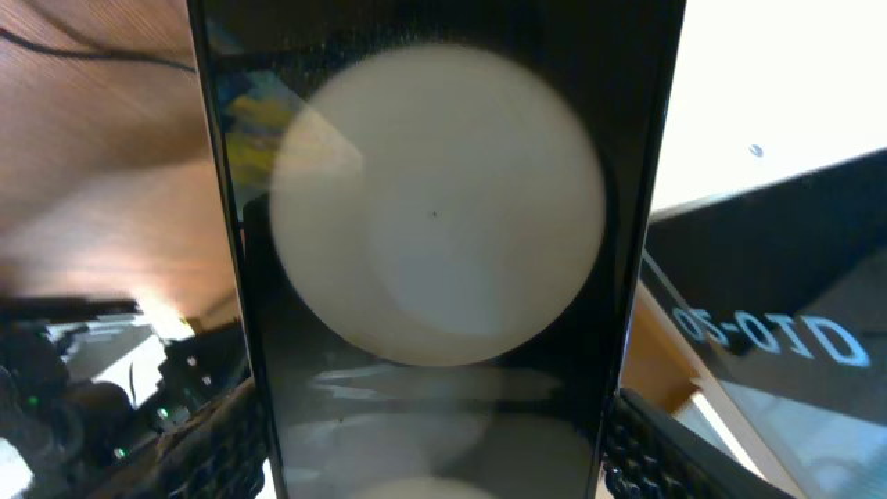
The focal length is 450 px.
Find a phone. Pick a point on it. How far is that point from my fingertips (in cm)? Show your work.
Where the fingertips would meet: at (439, 409), depth: about 9.5 cm
Phone: at (435, 129), depth: about 7.2 cm
Forward = object depth - fingertip depth = 7.2 - 9.5 = -2.3 cm
Right of the fingertips: about 0.0 cm
Down from the fingertips: about -5.3 cm
Total distance = sqrt(forward^2 + right^2 + down^2) = sqrt((-2.3)^2 + 0.0^2 + (-5.3)^2) = 5.8 cm
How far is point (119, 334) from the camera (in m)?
0.623
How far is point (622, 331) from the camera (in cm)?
8.8
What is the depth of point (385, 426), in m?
0.094
